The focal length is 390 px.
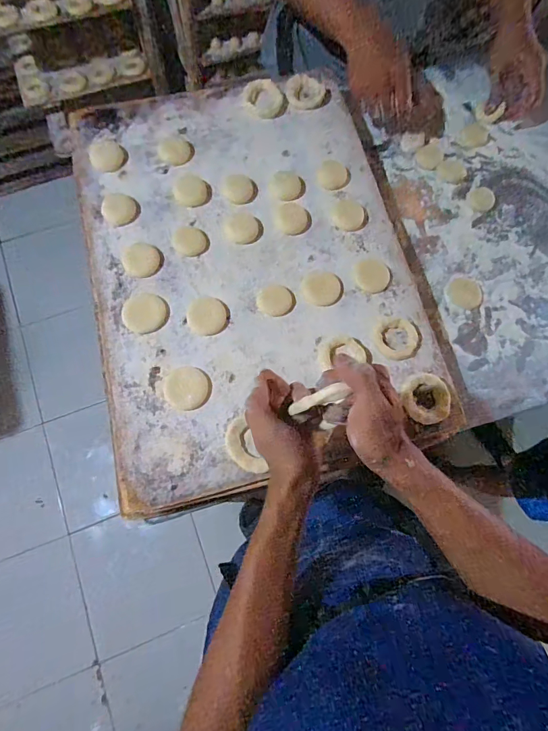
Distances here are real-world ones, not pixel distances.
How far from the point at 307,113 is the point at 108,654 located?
5.151 feet

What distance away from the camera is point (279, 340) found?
1.668ft

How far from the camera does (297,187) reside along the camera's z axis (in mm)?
575

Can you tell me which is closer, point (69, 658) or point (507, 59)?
point (507, 59)

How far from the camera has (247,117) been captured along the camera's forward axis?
0.607m

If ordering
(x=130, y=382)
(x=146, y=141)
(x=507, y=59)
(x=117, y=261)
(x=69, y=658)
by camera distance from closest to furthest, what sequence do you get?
(x=130, y=382) → (x=117, y=261) → (x=146, y=141) → (x=507, y=59) → (x=69, y=658)

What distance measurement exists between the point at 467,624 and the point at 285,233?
0.482m

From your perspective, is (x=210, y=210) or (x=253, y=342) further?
(x=210, y=210)

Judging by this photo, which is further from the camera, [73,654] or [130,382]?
[73,654]

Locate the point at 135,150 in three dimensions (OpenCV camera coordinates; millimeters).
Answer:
(-208, -323, 583)

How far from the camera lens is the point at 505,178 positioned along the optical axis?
0.673 m

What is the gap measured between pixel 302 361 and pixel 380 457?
200 millimetres

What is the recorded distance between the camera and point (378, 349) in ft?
1.661

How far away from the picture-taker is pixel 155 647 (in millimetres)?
1346

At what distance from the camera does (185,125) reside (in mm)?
606

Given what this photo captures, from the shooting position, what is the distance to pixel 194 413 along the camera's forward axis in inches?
18.50

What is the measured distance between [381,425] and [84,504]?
134.4 centimetres

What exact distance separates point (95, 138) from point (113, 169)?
6.7 cm

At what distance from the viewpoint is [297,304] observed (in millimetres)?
523

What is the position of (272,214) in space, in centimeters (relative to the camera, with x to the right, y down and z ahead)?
(-0.1, -21.8, 56.2)

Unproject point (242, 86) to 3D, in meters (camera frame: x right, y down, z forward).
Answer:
(-0.051, -0.453, 0.632)

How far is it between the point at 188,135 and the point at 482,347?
545 mm

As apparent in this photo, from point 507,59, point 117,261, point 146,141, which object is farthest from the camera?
point 507,59
